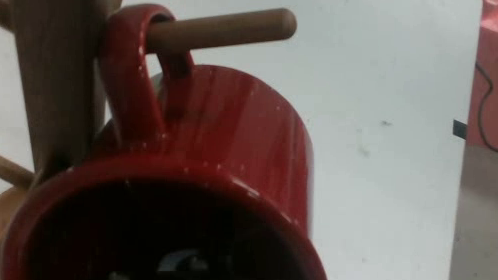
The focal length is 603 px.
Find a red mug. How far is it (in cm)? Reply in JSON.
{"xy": [237, 142], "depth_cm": 18.6}
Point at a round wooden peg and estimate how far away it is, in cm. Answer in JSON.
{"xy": [237, 30], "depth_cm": 17.5}
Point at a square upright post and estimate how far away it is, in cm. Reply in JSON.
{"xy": [51, 21], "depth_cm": 16.7}
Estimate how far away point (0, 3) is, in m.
0.18
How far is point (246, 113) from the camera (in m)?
0.21
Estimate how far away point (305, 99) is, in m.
0.55
